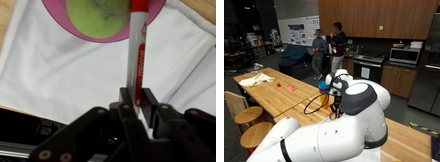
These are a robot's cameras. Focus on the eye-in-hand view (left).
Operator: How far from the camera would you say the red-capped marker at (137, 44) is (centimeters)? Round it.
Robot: Relative to the camera, the red-capped marker at (137, 44) sits at a depth of 15 cm.
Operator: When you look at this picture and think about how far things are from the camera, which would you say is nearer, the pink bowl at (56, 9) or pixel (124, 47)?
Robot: Checking the pink bowl at (56, 9) against pixel (124, 47), the one with less depth is the pink bowl at (56, 9).
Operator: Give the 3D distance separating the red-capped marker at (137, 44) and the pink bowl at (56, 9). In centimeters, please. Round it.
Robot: The red-capped marker at (137, 44) and the pink bowl at (56, 9) are 9 cm apart.
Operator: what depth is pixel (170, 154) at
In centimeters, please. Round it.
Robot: The camera is separated from pixel (170, 154) by 9 cm.
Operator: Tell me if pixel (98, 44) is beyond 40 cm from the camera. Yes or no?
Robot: no
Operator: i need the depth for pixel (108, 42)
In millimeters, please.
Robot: Pixel (108, 42) is at a depth of 186 mm.
